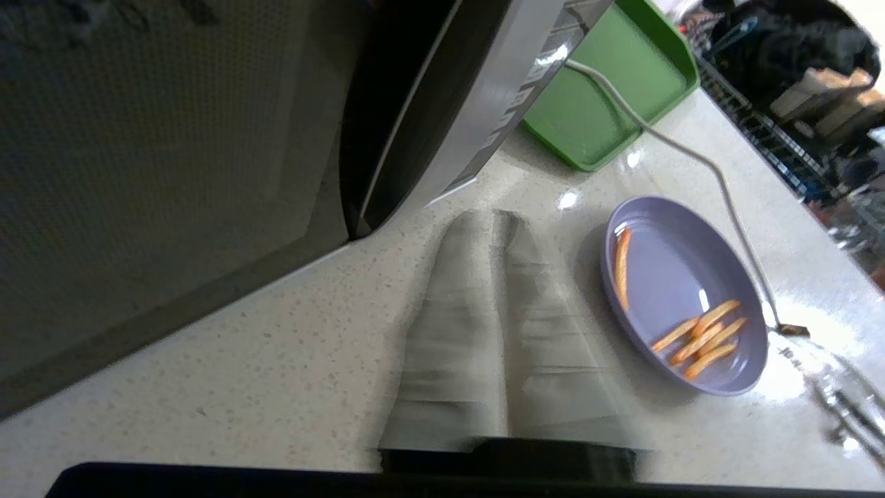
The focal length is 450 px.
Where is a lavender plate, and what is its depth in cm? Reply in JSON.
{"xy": [686, 274], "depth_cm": 45.5}
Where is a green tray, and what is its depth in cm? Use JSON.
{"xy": [634, 47], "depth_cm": 56.1}
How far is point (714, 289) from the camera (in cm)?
46.0
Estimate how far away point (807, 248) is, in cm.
56.6
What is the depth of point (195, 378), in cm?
21.4
